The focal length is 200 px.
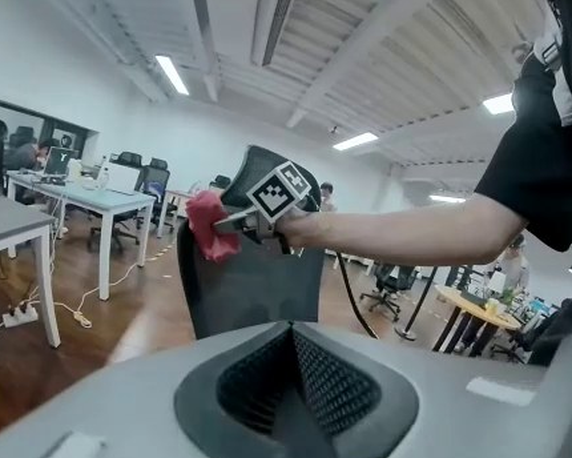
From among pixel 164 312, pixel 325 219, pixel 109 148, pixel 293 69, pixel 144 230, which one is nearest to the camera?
pixel 325 219

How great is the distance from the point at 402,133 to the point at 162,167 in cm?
408.5

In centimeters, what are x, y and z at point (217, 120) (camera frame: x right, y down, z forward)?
(-136.5, -217.3, 363.6)

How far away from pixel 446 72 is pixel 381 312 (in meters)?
3.002

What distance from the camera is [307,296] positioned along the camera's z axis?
0.584 m

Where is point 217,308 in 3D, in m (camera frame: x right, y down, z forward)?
(-0.141, 0.163, 0.387)

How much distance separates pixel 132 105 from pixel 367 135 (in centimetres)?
452.0

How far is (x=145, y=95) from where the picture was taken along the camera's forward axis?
3142 mm

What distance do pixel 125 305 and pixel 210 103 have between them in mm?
3890

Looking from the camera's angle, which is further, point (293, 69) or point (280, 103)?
point (280, 103)

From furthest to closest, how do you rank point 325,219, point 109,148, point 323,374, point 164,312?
point 109,148 > point 164,312 > point 325,219 > point 323,374

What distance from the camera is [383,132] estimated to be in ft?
10.897

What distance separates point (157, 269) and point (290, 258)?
1.906m

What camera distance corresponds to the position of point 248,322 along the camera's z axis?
433mm

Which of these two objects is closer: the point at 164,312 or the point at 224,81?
the point at 164,312

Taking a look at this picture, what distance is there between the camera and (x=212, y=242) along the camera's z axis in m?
0.381

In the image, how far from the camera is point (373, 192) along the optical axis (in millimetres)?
4492

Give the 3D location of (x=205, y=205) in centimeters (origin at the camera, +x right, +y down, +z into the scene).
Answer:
(-15.0, -4.4, 35.9)

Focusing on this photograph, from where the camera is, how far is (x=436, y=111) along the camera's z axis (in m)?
2.129

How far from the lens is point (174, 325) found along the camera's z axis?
49.02 inches

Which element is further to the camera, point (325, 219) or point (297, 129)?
point (297, 129)

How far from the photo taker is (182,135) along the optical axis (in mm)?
3556

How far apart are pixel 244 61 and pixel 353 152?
2.929m
